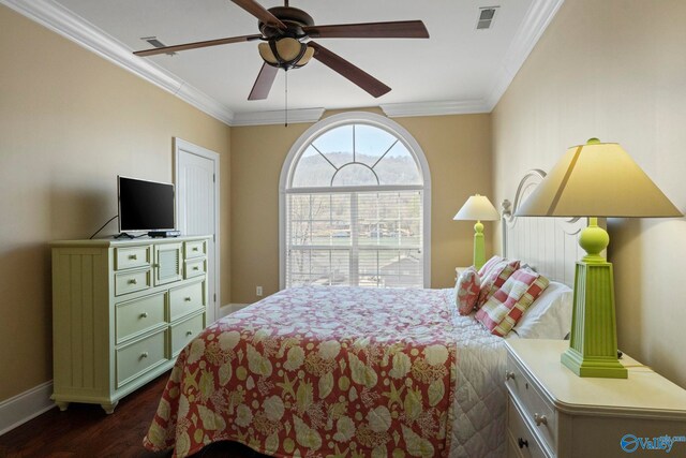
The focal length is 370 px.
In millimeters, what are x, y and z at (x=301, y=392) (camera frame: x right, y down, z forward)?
(-202, 796, 1790)

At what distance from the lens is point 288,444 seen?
1.81m

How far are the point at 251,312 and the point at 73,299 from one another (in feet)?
3.99

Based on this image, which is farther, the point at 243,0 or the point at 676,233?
the point at 243,0

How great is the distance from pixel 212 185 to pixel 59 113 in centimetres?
196

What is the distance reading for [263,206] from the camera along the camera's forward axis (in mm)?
4820

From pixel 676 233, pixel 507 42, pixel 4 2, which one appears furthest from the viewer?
pixel 507 42

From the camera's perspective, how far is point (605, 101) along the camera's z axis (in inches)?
66.0

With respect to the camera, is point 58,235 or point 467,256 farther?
point 467,256

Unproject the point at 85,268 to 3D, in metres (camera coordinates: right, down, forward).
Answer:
(-1.70, 0.26, 2.42)

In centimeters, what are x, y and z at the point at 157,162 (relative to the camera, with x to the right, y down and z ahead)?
(-181, -65, 357)

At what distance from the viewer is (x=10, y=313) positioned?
226 centimetres

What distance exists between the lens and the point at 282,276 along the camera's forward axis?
15.6 feet

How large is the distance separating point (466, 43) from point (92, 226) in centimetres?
329

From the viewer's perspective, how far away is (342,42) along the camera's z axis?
9.57 feet

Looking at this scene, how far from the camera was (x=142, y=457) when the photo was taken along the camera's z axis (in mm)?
1979

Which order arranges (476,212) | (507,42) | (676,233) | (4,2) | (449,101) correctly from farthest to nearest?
1. (449,101)
2. (476,212)
3. (507,42)
4. (4,2)
5. (676,233)

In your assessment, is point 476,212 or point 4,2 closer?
point 4,2

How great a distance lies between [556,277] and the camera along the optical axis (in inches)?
83.7

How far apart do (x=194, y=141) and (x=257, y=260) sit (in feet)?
5.46

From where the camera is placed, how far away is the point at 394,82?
12.2 feet

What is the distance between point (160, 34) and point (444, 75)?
251cm

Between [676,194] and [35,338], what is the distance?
11.4 ft
